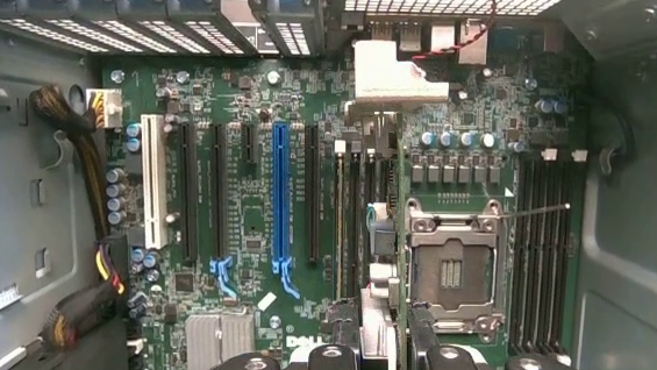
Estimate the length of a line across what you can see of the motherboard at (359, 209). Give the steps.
Physical span ≈ 31.7 cm
Edge pixels: (113, 228), (581, 193)
Span in pixels = √((581 − 113)² + (228 − 193)²) = 469 px
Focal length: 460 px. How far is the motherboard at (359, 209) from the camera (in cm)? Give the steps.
Depth = focal length × physical span ÷ span in pixels = 460 × 31.7 ÷ 469 = 31.1 cm
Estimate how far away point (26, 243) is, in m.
0.234
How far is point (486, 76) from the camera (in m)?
0.300
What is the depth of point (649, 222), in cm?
25.5
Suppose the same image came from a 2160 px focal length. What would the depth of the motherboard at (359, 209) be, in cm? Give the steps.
Depth = focal length × physical span ÷ span in pixels = 2160 × 31.7 ÷ 469 = 146.0 cm
